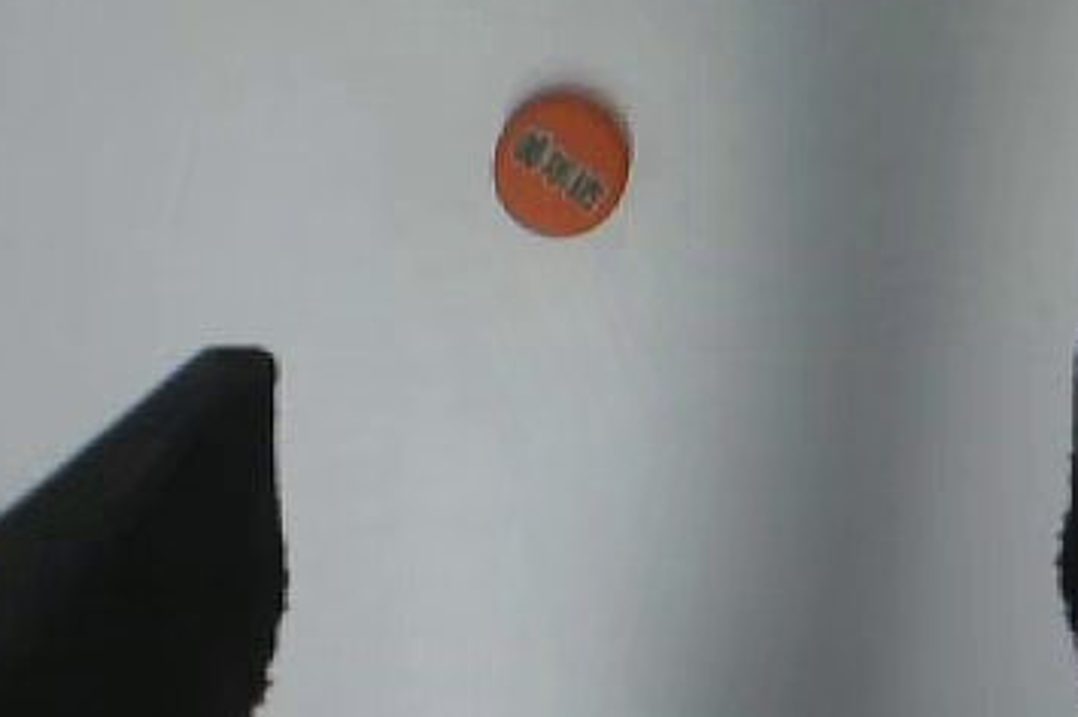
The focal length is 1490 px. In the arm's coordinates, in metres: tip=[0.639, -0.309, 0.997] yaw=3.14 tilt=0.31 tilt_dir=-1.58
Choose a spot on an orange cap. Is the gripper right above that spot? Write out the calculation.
Orange cap: at (560, 147)
Going straight down, the gripper lands at: (660, 147)
Gap right in the picture ≈ -0.022 m
Gap up in the picture ≈ 0.001 m
Picture right, in the arm's axes = (cos(yaw), sin(yaw)) = (cos(3.14), sin(3.14)) = (-1.000, 0.002)
Picture up, in the arm's axes = (-sin(yaw), cos(yaw)) = (-0.002, -1.000)
Move = gap right × picture right + gap up × picture up = -0.022 × (-1.000, 0.002) + 0.001 × (-0.002, -1.000) = (0.022, -0.001) m
New position = tip + move = (0.639, -0.309) + (0.022, -0.001) = (0.661, -0.310) m
Length of the move = √(0.022² + (-0.001)²) = 0.022 m
Lined up (within 0.02 m)? 0.022 ≥ 0.02, so no
